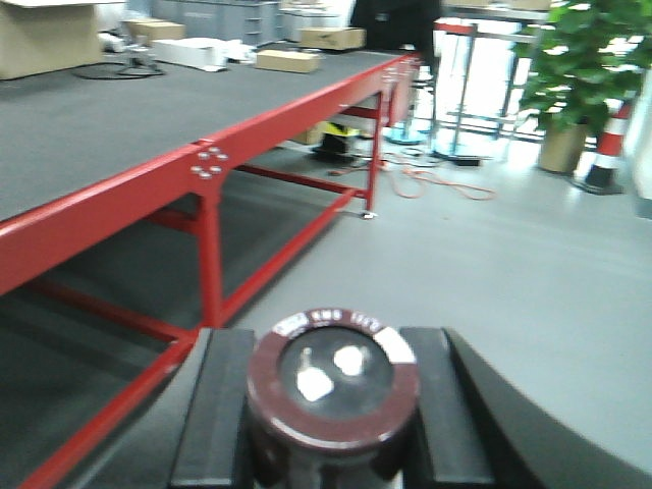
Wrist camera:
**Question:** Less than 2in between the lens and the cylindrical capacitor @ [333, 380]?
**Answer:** Nope.

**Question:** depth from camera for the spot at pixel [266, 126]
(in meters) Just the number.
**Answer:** 1.488

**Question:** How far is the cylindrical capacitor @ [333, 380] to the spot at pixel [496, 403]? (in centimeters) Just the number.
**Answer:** 2.9

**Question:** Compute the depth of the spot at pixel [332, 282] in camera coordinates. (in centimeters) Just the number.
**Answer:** 204.2

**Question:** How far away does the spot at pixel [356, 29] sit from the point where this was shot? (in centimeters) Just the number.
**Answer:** 261.4

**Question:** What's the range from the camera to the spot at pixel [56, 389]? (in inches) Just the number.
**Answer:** 59.1

